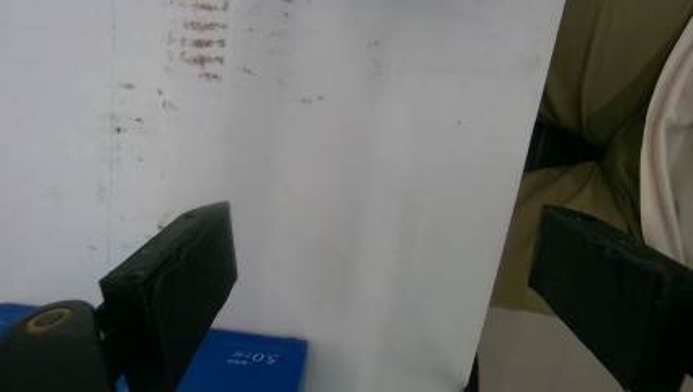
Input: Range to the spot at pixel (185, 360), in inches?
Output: Approximately 2.7 in.
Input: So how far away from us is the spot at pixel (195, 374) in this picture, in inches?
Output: Approximately 9.5 in.
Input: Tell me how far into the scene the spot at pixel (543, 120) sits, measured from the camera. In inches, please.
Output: Approximately 16.1 in.
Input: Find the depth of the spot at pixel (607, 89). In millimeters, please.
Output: Approximately 343 mm.
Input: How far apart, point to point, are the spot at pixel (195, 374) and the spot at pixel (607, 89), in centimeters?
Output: Approximately 43.5 cm.
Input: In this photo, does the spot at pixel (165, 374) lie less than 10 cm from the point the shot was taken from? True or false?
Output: True.
